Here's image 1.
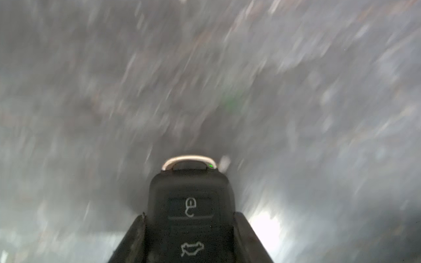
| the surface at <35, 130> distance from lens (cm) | 8.8 |
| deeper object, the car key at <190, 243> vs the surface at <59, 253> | surface at <59, 253> |
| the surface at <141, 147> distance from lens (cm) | 9.2 |
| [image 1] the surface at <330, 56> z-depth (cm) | 8.8 |
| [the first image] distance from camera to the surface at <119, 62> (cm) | 8.3 |
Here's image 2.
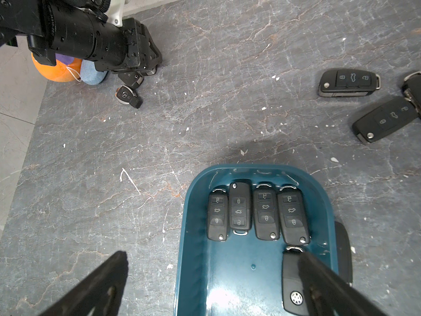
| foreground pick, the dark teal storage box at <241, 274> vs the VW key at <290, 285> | VW key |
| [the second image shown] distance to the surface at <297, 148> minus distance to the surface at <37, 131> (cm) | -24.1 |
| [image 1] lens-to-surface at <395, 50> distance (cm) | 9.0 |
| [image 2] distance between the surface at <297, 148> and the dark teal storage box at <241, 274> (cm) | 18.5 |
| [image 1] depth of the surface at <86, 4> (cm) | 7.7 |
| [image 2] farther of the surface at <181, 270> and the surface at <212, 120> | surface at <212, 120> |
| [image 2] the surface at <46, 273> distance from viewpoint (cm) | 37.7 |
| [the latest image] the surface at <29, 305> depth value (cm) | 37.3 |
